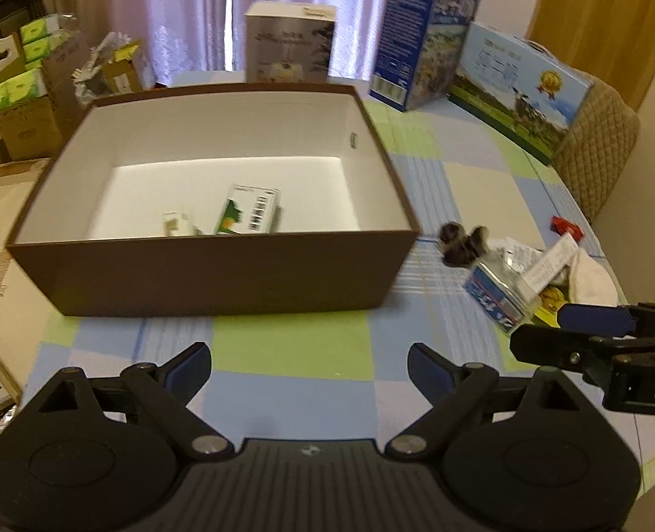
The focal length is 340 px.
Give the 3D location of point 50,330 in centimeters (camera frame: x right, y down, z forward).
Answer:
(-27.2, 6.5, 25.0)

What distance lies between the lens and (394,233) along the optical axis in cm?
23.3

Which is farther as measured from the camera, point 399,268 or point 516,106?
point 516,106

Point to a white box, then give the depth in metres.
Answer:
(290, 42), 0.398 metres

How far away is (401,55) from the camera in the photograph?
1.622 ft

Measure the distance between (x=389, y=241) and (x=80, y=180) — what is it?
1.088 feet

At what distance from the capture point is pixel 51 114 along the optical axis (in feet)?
2.06

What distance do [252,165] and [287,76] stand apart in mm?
154

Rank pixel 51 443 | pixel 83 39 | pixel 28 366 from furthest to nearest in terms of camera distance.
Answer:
1. pixel 83 39
2. pixel 28 366
3. pixel 51 443

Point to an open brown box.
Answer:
(210, 277)

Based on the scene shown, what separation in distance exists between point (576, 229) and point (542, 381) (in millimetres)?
472

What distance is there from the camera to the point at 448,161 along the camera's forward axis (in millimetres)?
495

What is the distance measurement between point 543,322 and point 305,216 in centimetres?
29.8

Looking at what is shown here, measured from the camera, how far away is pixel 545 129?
0.51 metres

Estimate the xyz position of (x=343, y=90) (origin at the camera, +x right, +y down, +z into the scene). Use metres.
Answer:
(0.021, -0.207, 0.364)

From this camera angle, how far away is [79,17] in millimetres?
813

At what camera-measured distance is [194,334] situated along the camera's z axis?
281 millimetres

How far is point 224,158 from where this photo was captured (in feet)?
1.37

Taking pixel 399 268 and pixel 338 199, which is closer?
pixel 399 268
